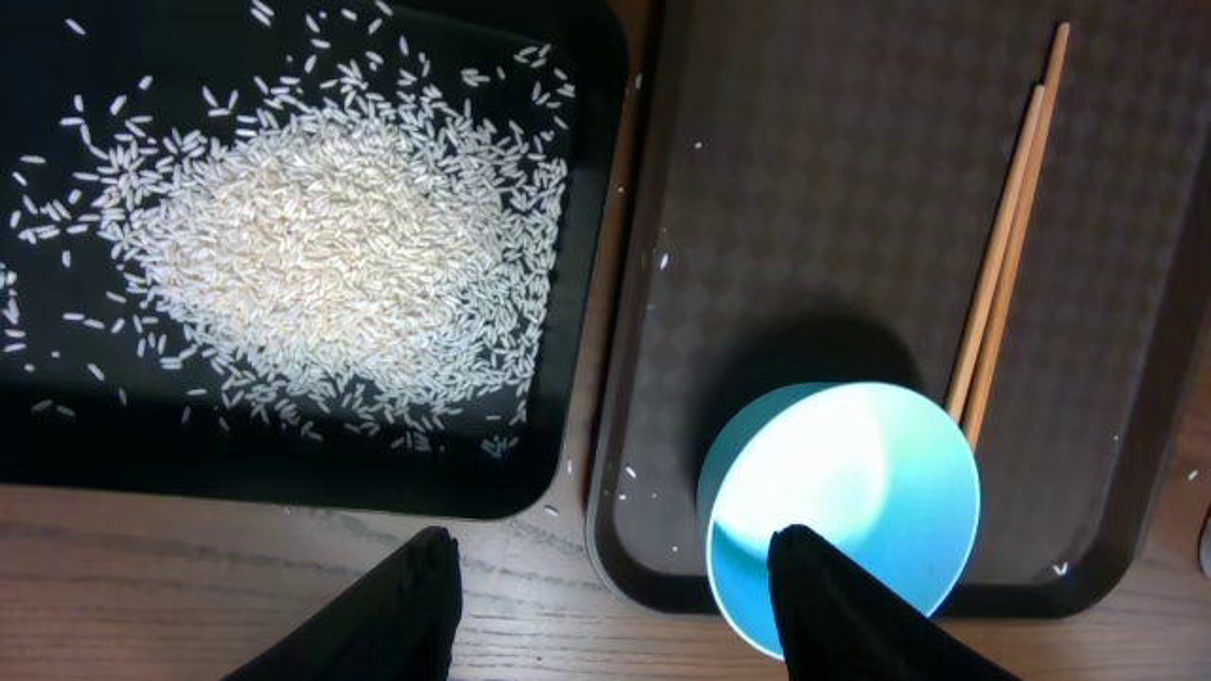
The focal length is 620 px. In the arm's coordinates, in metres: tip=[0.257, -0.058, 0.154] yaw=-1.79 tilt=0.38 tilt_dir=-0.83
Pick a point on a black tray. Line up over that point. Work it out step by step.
Black tray: at (195, 44)
Spot straight below the gripper: (520, 367)
Gap right in the image ≈ -0.109 m
Gap up in the image ≈ 0.116 m
Image right, in the arm's axes = (cos(yaw), sin(yaw)) = (cos(-1.79), sin(-1.79)) = (-0.217, -0.976)
Image up, in the arm's axes = (-sin(yaw), cos(yaw)) = (0.976, -0.217)
Move = gap right · image right + gap up · image up = -0.109 · (-0.217, -0.976) + 0.116 · (0.976, -0.217) = (0.137, 0.081) m
Target = tip + move = (0.257, -0.058) + (0.137, 0.081) = (0.394, 0.023) m
Distance to move = √(0.137² + 0.081²) = 0.159 m
Already lined up (within 0.02 m)? 0.159 ≥ 0.02, so no
